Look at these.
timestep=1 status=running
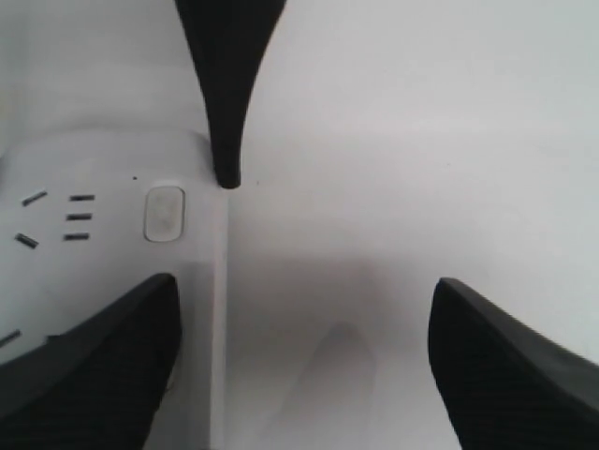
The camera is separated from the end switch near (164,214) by 0.129 m.
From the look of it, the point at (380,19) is 0.183 m from the camera.
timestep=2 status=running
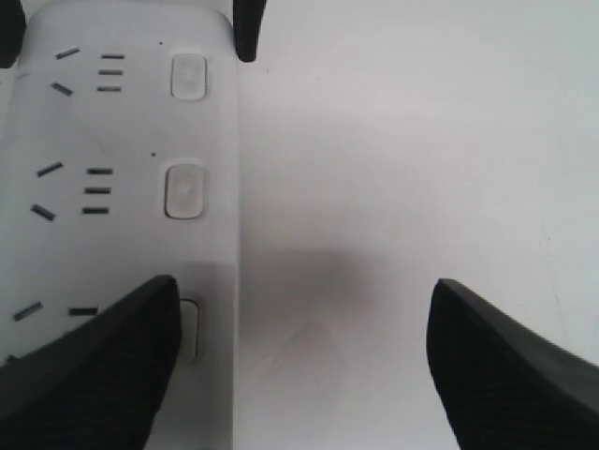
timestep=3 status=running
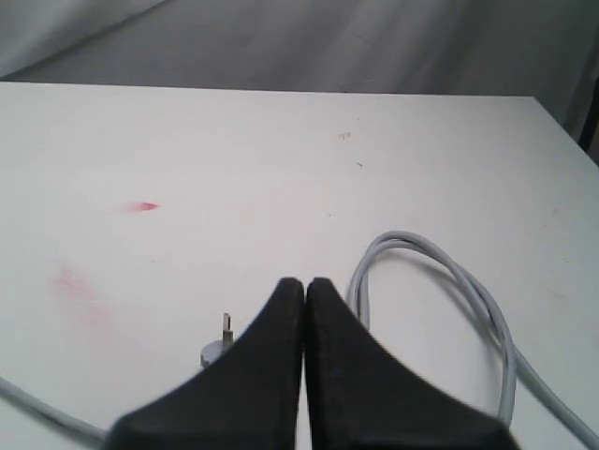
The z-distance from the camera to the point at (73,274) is 0.364 m.
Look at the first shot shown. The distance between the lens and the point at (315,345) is 0.141 m.
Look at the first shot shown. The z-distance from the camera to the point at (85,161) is 0.135 m.
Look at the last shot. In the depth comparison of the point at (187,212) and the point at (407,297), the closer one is the point at (407,297).
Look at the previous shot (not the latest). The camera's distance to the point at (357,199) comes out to 0.170 m.
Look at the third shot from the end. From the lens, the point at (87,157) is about 0.136 m away.
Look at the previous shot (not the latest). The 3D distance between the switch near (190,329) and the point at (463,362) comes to 0.068 m.
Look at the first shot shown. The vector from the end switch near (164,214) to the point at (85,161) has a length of 0.030 m.
